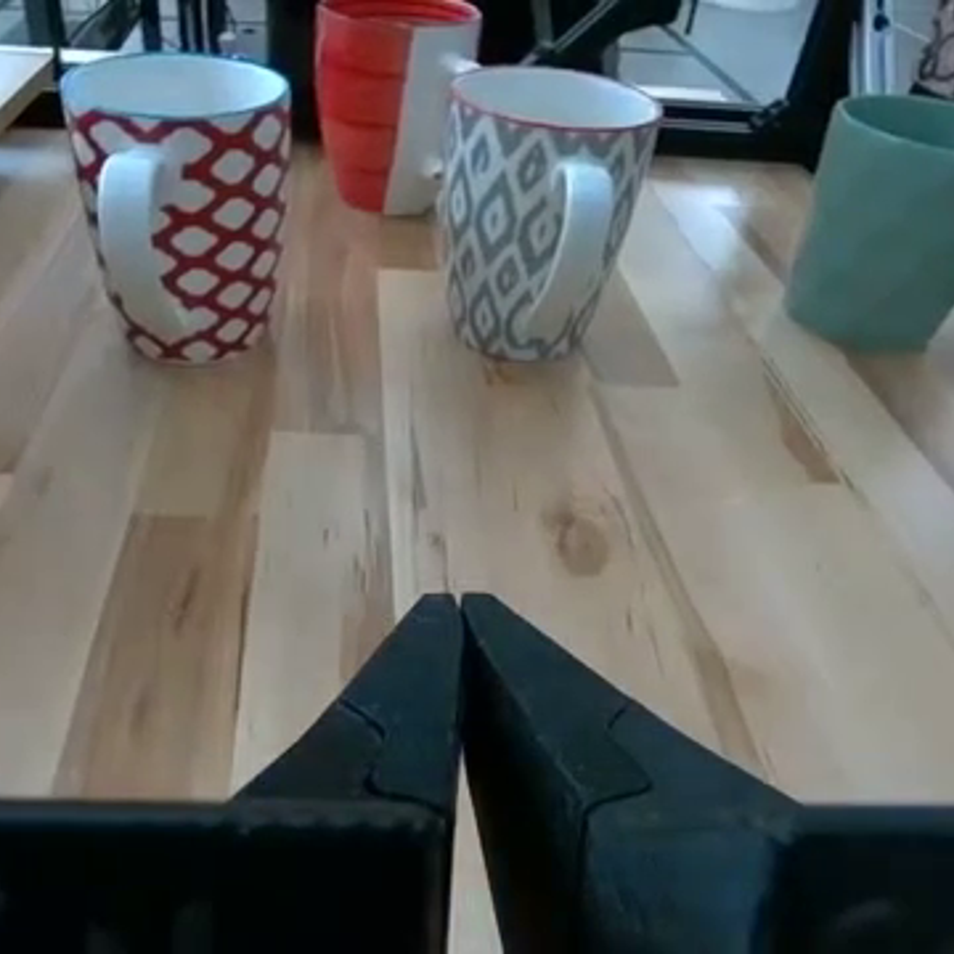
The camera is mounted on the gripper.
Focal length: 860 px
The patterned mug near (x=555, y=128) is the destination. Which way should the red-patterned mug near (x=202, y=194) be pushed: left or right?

Right.

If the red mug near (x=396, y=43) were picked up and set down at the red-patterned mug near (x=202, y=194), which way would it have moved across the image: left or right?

Left.

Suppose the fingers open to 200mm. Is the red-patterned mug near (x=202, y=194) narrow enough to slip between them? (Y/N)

Y.

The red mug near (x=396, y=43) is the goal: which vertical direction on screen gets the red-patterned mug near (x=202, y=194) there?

Up.

